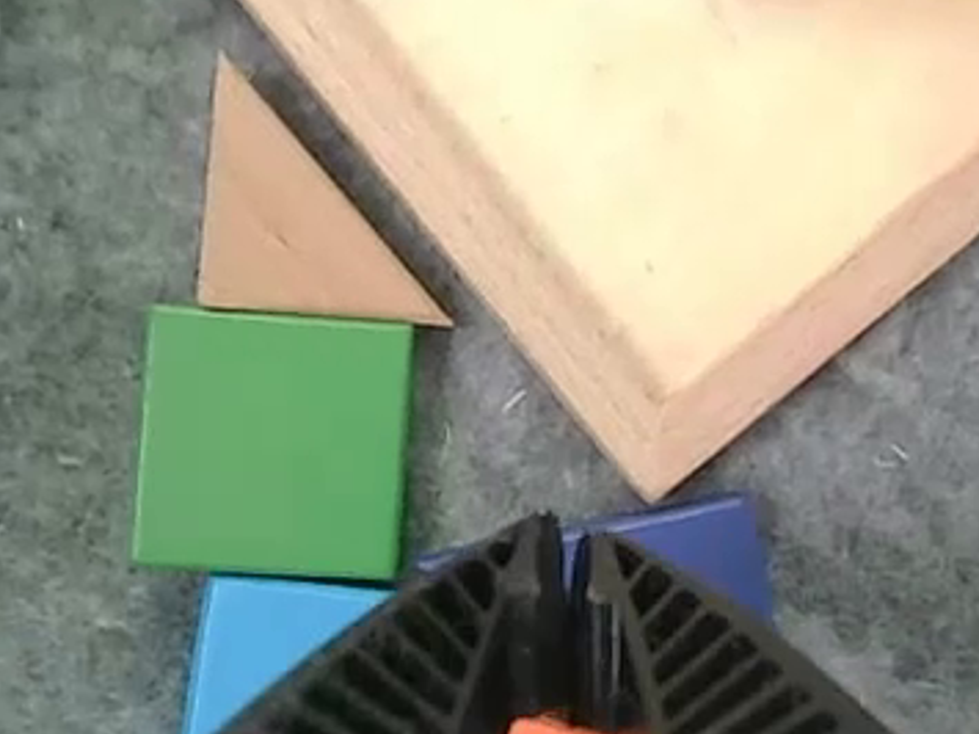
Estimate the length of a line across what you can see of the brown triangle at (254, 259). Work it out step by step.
Real size ≈ 2.6 cm
Opposite edges: (202, 304), (339, 188)
Size in pixels = √((339 - 202)² + (304 - 188)²) = 180 px
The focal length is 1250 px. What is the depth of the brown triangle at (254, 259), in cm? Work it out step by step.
Depth = focal length × real size / size in pixels = 1250 × 2.6 / 180 = 18.1 cm
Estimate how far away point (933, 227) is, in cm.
19.9
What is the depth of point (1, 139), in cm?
18.5
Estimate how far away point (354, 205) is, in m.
0.19
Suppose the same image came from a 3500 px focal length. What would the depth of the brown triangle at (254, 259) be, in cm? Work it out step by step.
Depth = focal length × real size / size in pixels = 3500 × 2.6 / 180 = 50.6 cm
